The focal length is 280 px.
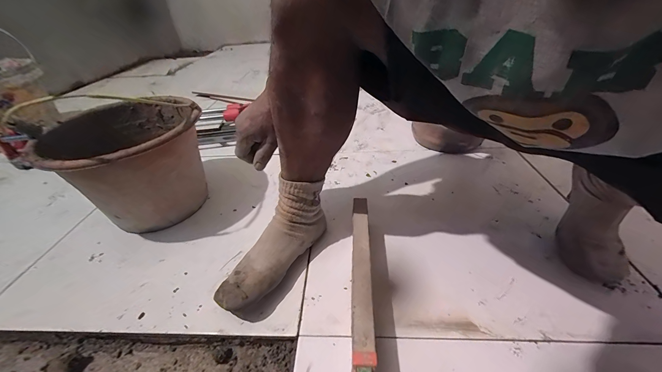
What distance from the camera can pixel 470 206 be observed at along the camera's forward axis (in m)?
0.562

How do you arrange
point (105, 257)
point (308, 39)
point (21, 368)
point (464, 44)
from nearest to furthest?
point (464, 44)
point (308, 39)
point (21, 368)
point (105, 257)

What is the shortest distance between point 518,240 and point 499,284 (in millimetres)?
118

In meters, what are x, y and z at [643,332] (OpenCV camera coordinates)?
(0.395, 0.185, 0.353)

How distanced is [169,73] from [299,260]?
1792 mm

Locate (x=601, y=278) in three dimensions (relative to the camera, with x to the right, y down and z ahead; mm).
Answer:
(399, 136, 412)

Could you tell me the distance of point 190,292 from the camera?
437mm

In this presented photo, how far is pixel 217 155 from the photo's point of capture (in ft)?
2.667

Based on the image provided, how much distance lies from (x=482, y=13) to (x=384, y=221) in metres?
0.411

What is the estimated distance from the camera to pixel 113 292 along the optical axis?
0.444m

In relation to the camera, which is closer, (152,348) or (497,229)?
(152,348)

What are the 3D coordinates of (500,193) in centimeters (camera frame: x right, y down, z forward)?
(36.0, 1.5, 59.2)

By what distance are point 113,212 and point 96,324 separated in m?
0.199

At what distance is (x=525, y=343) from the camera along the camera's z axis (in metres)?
0.344

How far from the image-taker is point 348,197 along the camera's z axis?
60.1 cm

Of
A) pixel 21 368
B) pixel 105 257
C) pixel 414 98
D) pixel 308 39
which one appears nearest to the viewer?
pixel 308 39

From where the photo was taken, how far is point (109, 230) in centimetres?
57.6

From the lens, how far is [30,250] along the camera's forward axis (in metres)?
0.579

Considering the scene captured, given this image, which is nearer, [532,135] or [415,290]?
[532,135]

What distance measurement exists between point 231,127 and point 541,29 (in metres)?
0.892

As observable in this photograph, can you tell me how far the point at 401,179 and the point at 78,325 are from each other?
0.618 meters

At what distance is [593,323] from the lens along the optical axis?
36.3 centimetres

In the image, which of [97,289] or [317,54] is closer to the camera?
[317,54]
